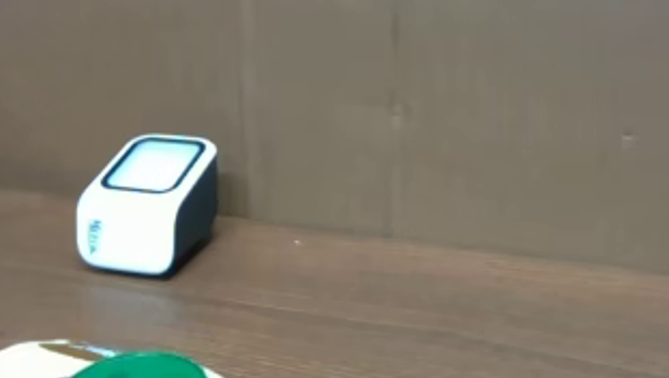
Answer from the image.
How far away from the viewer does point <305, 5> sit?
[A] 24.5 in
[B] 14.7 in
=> A
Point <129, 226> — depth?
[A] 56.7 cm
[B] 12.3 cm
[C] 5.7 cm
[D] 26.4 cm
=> A
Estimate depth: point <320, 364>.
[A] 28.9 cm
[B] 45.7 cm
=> B
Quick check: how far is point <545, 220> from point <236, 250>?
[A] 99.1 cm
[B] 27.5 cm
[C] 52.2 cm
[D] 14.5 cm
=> B
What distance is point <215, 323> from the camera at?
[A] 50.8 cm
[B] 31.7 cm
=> A
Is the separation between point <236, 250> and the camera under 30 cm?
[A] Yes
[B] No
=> B
